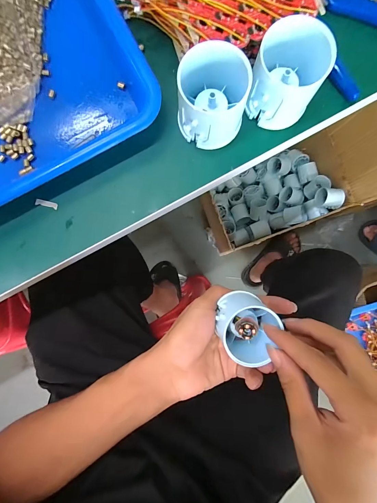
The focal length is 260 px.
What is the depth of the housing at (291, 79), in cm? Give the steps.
Edge pixels: (325, 24), (258, 127)
Physical size ≈ 9.4 cm
Apparent size = √((325 − 258)² + (127 − 24)²) = 123 px
Depth = focal length × physical size ÷ apparent size = 260 × 9.4 ÷ 123 = 19.9 cm
